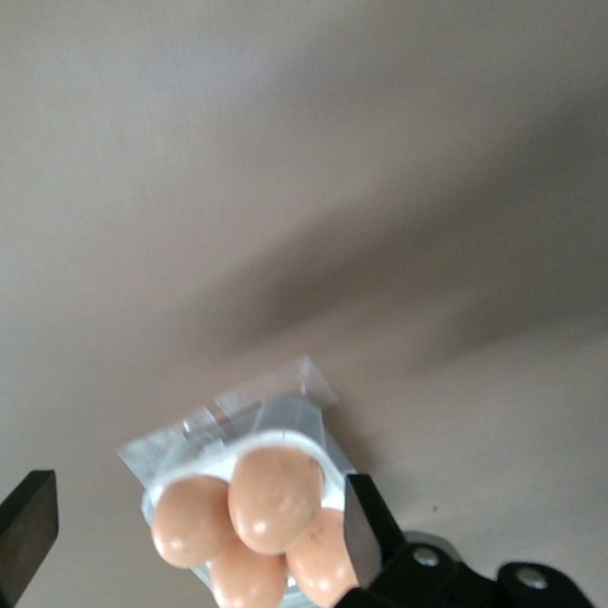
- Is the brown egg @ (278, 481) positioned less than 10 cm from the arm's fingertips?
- yes
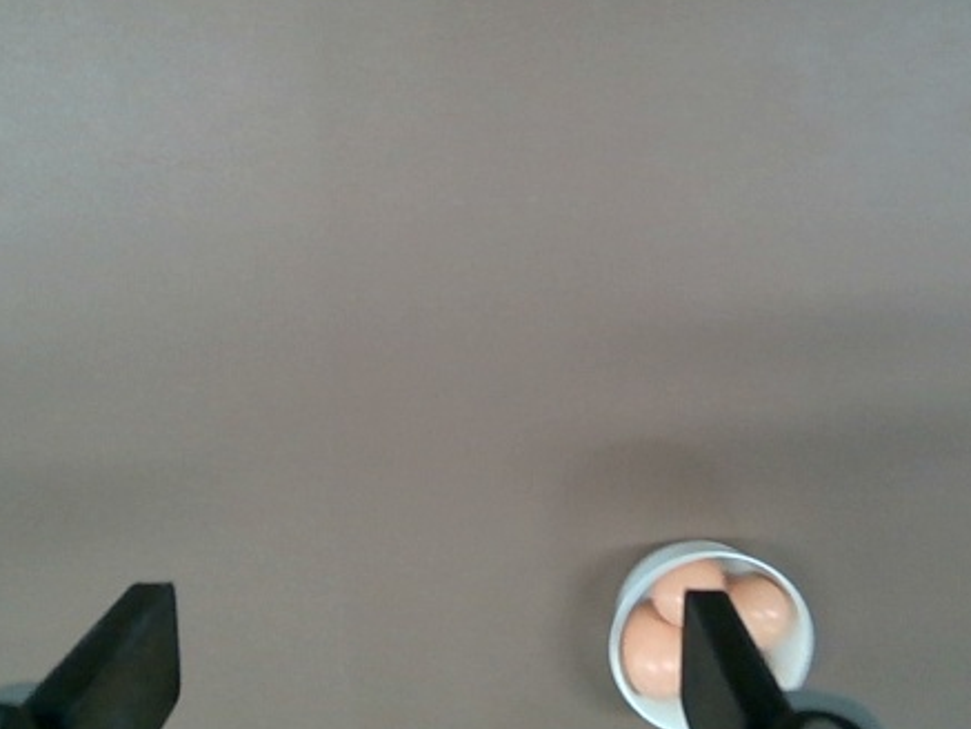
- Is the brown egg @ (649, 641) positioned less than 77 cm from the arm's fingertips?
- yes
